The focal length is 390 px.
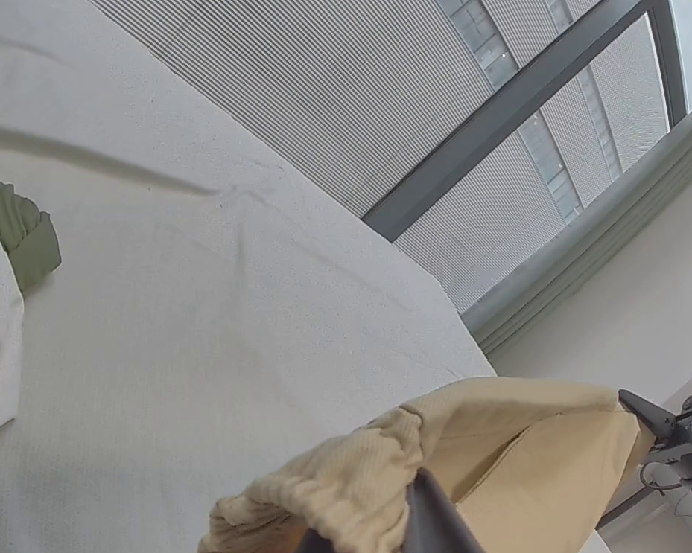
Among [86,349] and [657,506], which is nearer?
[86,349]

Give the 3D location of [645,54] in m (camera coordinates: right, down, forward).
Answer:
(1.352, -1.016, 1.286)

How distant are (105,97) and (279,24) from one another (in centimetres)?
72.2

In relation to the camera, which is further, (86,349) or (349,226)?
(349,226)

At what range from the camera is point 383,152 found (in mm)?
1386

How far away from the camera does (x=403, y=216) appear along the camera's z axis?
55.90 inches

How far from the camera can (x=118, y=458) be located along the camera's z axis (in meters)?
0.21

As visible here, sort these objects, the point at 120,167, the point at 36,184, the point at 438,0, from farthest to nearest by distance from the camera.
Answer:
1. the point at 438,0
2. the point at 120,167
3. the point at 36,184

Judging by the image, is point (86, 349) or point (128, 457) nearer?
point (128, 457)

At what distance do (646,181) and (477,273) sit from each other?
0.99 meters

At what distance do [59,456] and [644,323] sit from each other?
218.1cm

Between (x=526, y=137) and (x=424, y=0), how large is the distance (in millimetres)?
675

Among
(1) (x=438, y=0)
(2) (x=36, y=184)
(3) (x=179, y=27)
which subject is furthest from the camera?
(1) (x=438, y=0)

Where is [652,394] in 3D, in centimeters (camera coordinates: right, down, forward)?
(143.6, 57.6, 145.0)

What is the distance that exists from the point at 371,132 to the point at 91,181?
110.3 cm

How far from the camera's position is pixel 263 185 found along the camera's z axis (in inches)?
29.60

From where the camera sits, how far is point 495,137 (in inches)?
50.91

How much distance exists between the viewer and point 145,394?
0.26 meters

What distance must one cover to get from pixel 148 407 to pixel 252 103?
1080mm

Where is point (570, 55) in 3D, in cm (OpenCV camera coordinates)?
(83.1, -83.0, 116.5)

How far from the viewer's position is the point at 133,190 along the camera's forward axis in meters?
0.41

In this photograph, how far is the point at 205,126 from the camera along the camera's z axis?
2.379 ft

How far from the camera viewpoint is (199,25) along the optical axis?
92.5cm
